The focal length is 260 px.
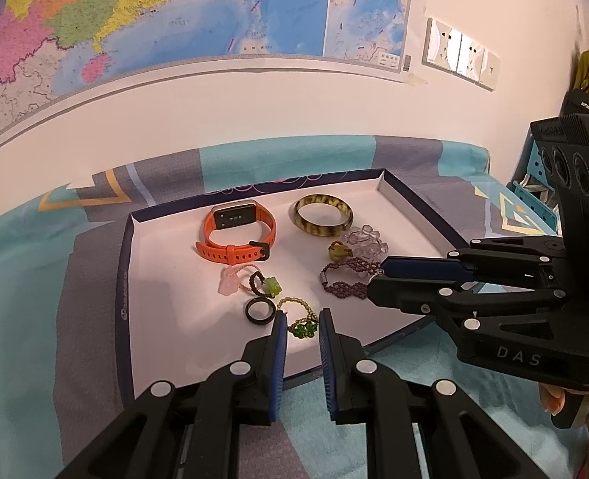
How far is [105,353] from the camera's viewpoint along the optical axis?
142 millimetres

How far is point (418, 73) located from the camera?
0.325m

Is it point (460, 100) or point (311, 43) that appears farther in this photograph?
point (460, 100)

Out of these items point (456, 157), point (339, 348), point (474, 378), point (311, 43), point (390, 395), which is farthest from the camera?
point (456, 157)

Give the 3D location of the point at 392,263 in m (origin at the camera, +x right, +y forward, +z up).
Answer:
(0.063, 0.159, -0.015)

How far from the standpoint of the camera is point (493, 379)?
141 mm

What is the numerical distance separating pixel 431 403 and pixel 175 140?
1.106 ft

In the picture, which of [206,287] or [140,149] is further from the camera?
[140,149]

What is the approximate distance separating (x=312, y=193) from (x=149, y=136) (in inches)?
8.29

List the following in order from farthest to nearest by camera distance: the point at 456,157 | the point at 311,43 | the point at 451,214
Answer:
the point at 456,157 > the point at 451,214 > the point at 311,43

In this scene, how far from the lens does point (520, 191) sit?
622 mm

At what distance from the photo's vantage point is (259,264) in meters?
0.218

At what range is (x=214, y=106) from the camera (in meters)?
0.274

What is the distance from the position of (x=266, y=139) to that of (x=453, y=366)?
0.324 meters

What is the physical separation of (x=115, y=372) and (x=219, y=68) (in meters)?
0.312

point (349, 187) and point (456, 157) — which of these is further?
point (456, 157)

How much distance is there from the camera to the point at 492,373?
0.475 feet

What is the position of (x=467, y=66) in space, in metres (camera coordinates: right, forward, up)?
(0.323, 0.328, 0.333)

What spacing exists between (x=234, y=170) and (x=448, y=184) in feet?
1.075

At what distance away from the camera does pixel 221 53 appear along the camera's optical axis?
233mm

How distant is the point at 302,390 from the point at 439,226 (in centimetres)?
21.1

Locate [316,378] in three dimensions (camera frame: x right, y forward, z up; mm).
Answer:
(13, 145, -86)

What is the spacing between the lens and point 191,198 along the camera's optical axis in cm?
23.9
